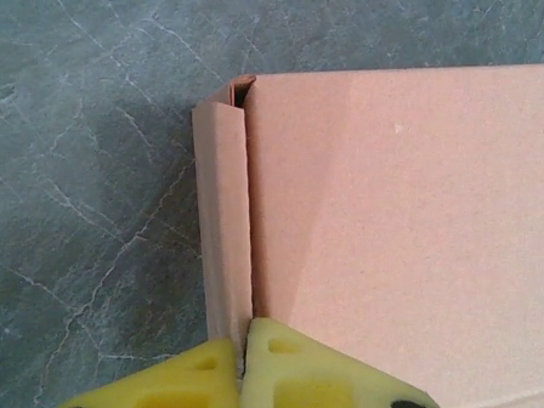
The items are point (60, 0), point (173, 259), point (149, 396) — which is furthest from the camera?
point (173, 259)

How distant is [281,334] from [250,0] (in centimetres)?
9.3

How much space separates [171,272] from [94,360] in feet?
0.092

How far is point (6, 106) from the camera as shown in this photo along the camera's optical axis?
0.317 ft

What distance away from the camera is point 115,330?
0.388 ft

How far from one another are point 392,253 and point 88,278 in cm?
7.3

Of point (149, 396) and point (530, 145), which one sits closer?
point (149, 396)

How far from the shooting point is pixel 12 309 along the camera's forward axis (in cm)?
10.3

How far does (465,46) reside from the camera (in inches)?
7.65

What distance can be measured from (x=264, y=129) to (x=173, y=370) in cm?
5.0

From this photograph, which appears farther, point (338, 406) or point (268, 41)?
point (268, 41)

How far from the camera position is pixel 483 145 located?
12.4cm

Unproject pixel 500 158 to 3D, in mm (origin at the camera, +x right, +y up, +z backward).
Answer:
(59, 12, -126)

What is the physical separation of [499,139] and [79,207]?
0.348 ft

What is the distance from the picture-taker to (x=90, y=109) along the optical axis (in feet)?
0.353

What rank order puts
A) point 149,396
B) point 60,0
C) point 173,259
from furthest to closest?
point 173,259 > point 60,0 > point 149,396

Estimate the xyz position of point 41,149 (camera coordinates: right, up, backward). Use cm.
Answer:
(-5.1, 1.2, -10.2)

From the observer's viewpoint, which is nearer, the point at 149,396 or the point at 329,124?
the point at 149,396

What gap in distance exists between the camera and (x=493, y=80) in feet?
0.403

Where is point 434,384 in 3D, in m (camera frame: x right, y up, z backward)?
(0.041, -0.046, -0.127)

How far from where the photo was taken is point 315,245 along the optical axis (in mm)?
107

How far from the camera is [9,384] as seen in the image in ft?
0.342

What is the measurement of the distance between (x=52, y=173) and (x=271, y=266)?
2.10 inches
